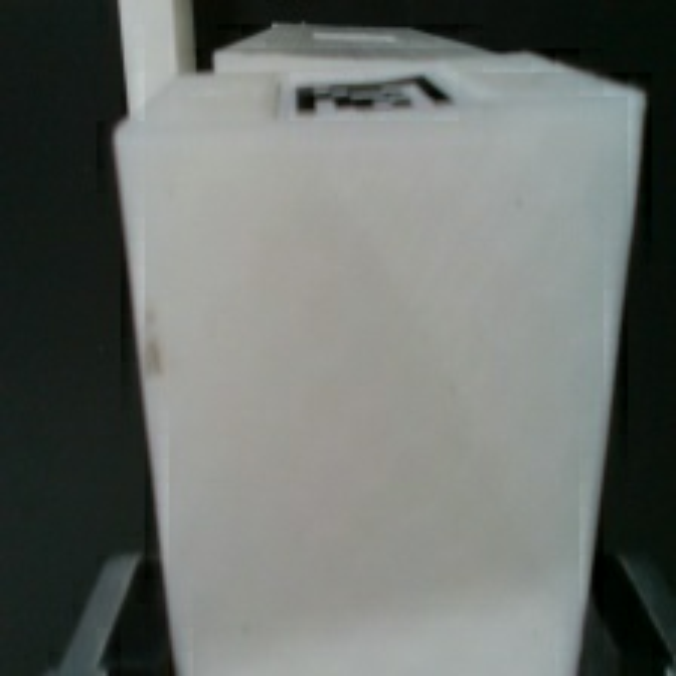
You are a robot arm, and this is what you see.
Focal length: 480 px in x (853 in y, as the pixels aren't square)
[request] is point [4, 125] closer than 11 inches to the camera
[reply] yes
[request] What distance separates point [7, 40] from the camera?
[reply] 7.0 inches
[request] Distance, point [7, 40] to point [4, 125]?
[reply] 0.7 inches
